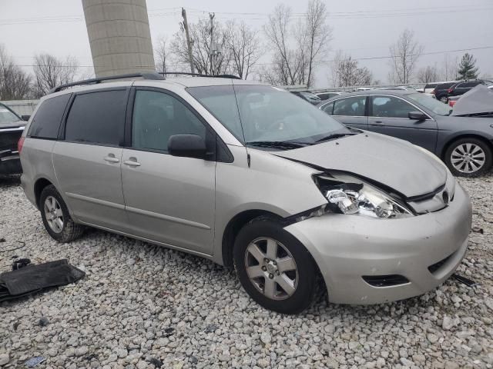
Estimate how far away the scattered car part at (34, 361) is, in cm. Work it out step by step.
Opposite edges: (25, 366), (43, 357)
Real size ≈ 13.5 cm
Apparent size = sqrt((43 - 25)^2 + (366 - 357)^2) = 20 px
Focal length ≈ 380 px
Distance = focal length * real size / apparent size = 380 * 13.5 / 20 = 256.5 cm
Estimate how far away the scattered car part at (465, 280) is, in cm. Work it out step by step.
Opposite edges: (452, 275), (474, 285)
Real size ≈ 19.1 cm
Apparent size = sqrt((474 - 452)^2 + (285 - 275)^2) = 24 px
Distance = focal length * real size / apparent size = 380 * 19.1 / 24 = 302.4 cm
